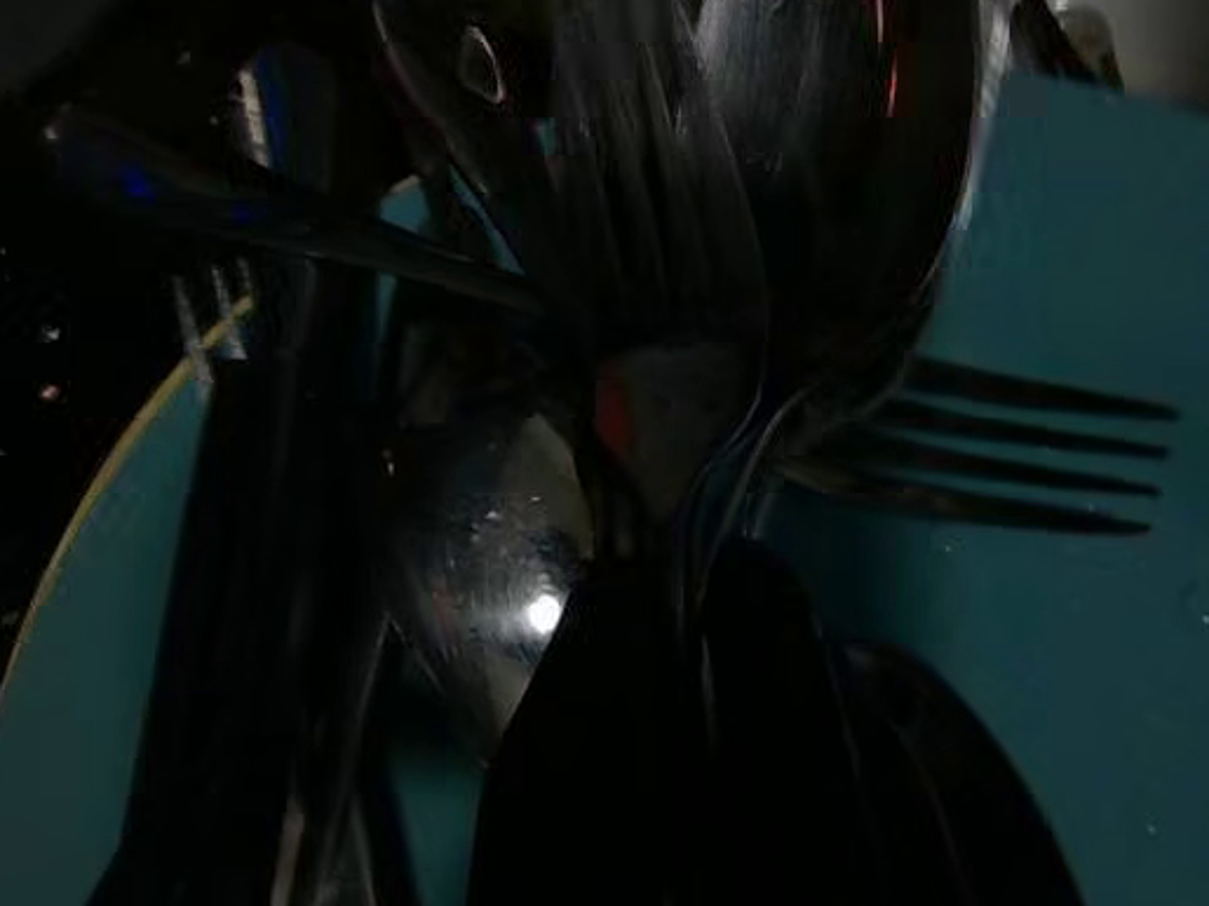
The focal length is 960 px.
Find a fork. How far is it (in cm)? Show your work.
Pixel: (874, 461)
Opposite edges: (961, 520), (990, 371)
Size in pixels = √((990 - 961)² + (520 - 371)²) = 152 px
Actual size ≈ 2.0 cm
Distance from the camera = focal length · actual size / size in pixels = 960 · 2.0 / 152 = 12.6 cm
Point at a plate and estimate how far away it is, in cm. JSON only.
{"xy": [1151, 254], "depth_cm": 12.4}
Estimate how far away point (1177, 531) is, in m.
0.12
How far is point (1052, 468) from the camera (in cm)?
12.4
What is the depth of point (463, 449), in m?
0.12
